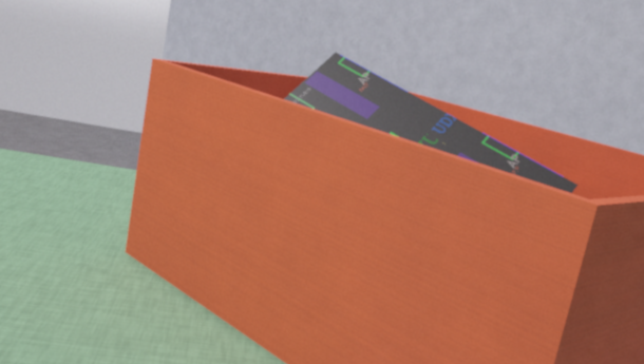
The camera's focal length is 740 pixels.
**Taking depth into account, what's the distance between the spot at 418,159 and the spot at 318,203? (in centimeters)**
around 8.6 centimetres

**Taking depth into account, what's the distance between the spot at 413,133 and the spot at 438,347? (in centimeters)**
around 23.7 centimetres

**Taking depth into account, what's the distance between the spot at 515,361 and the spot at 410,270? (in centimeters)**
around 8.0 centimetres

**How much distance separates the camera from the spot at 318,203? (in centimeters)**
around 47.8 centimetres

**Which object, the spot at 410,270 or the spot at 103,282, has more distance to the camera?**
the spot at 103,282

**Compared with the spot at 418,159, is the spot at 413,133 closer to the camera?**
no

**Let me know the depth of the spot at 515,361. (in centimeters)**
around 37.6 centimetres

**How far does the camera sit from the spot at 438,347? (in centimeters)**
around 41.1 centimetres

